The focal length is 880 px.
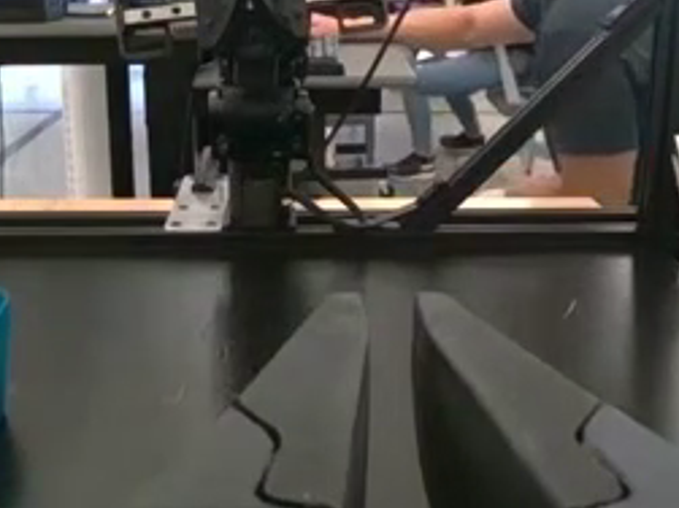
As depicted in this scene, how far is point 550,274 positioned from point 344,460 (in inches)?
26.64

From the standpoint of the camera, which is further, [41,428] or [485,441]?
[41,428]

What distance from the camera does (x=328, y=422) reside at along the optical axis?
73mm

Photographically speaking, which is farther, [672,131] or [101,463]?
[672,131]

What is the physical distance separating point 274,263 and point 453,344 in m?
0.660

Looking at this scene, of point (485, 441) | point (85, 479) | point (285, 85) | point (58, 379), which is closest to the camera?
point (485, 441)

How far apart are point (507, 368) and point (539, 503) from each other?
0.020m

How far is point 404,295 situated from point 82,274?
0.865 feet

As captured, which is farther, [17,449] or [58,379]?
[58,379]

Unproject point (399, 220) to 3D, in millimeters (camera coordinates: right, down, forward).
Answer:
(53, -32, 794)

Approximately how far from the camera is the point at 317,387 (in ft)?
0.260

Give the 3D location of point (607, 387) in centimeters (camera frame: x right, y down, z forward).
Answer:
(16.1, 8.0, 54.2)

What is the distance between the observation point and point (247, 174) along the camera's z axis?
0.781 m

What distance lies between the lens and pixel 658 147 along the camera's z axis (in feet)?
2.543

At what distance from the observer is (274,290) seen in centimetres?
68.7

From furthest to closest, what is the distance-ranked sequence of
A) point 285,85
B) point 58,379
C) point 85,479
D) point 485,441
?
1. point 285,85
2. point 58,379
3. point 85,479
4. point 485,441

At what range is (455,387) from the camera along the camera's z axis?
0.279 ft

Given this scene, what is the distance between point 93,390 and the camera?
534mm

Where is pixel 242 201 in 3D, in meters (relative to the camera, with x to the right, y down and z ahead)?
(-0.088, -0.048, 0.788)

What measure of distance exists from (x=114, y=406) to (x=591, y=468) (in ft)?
1.578

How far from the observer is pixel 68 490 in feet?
1.439

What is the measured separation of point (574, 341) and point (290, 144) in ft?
1.004

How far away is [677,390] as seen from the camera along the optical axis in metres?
0.540
